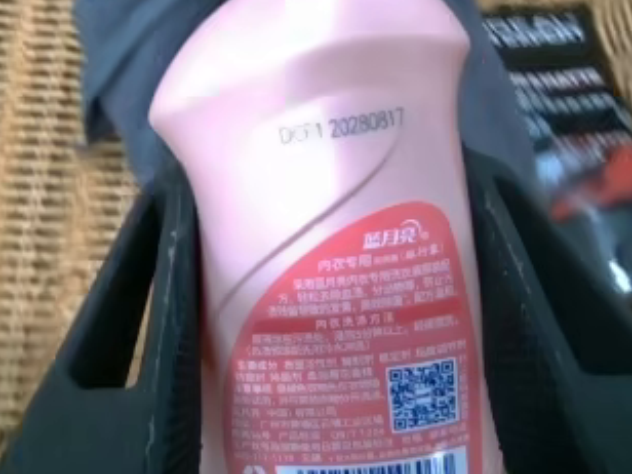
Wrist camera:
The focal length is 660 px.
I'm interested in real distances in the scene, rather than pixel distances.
**Question:** I'd like to know the distance between the spot at pixel (518, 58) and the spot at pixel (577, 33). Reply in plain English.
**Answer:** Roughly 3.0 cm.

**Question:** distance camera the spot at pixel (577, 33)
Reply in plain English.
**Answer:** About 25.1 cm.

**Question:** Distance between the spot at pixel (489, 325) and the spot at pixel (585, 388) please
Reply in plain English.
**Answer:** Approximately 2.5 cm.

**Question:** Depth to the spot at pixel (452, 292), please. Reply in plain English.
**Answer:** Estimated at 9.9 cm.

**Question:** From where the camera is, is the spot at pixel (275, 25) the more distant one compared to the spot at pixel (518, 58)?
**Answer:** Nope.

